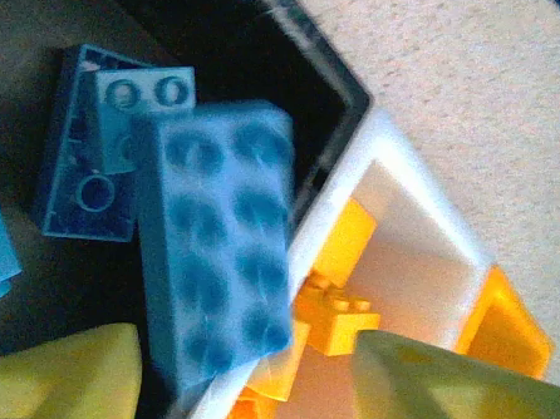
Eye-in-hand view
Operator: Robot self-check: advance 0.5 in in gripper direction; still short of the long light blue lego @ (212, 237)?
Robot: Yes.
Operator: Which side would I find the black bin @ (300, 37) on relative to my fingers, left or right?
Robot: right
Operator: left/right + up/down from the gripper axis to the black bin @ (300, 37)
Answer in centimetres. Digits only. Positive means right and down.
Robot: 1.6, -4.4
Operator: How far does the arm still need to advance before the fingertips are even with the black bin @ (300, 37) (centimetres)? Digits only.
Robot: 7.6
